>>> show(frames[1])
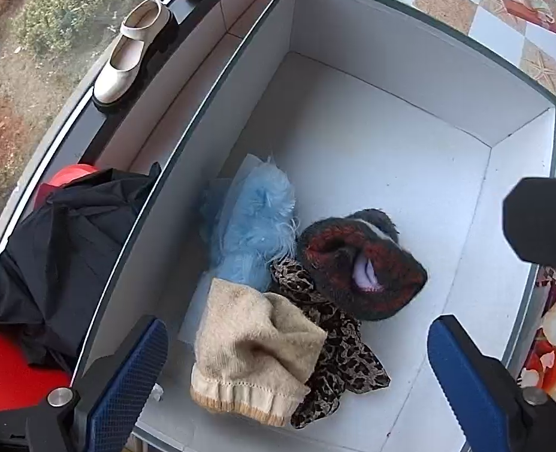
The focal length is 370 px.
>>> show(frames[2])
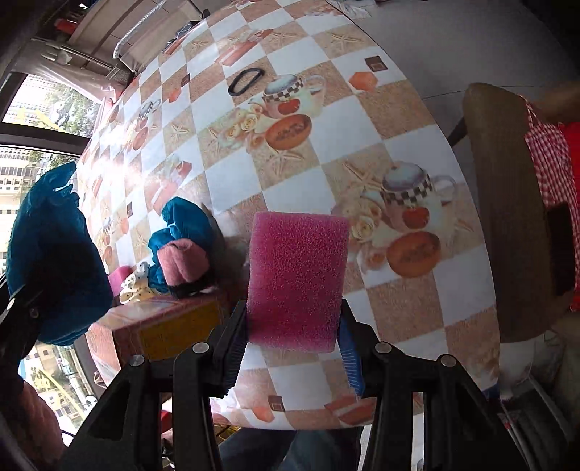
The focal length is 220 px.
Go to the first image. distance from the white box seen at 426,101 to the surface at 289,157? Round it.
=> 0.12 metres
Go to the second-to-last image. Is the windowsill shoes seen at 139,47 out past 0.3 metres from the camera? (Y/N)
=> Y
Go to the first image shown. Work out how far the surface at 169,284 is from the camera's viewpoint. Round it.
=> 0.26 metres
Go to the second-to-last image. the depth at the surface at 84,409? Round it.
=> 0.06 metres
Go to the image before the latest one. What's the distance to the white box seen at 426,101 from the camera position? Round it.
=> 0.27 metres
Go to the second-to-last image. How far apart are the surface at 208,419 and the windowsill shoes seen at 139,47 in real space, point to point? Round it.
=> 0.67 metres
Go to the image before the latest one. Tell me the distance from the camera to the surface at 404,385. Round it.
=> 0.25 metres
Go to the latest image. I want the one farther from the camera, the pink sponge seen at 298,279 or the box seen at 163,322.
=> The box
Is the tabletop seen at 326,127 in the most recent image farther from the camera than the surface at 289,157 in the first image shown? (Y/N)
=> N
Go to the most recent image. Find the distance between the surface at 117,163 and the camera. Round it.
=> 0.33 metres
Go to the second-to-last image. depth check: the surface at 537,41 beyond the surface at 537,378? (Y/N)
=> Y
